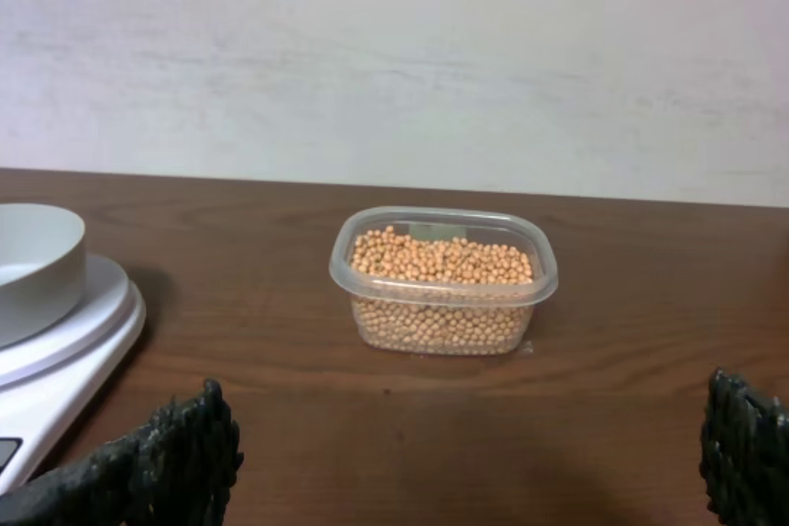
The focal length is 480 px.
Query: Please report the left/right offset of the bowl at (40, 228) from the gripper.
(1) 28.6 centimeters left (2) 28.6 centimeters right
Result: (1)
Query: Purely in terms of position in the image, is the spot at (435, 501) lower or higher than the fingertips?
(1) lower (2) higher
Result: (1)
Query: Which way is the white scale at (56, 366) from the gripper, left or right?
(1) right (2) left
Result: (2)
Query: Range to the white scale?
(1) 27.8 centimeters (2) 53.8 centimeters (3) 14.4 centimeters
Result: (1)
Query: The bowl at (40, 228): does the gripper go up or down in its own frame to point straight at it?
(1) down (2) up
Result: (1)
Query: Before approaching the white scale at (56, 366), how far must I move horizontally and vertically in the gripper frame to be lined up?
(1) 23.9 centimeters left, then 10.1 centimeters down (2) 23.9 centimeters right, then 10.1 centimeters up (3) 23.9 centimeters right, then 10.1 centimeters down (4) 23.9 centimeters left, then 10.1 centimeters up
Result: (1)
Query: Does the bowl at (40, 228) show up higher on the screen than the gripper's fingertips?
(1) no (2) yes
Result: (2)
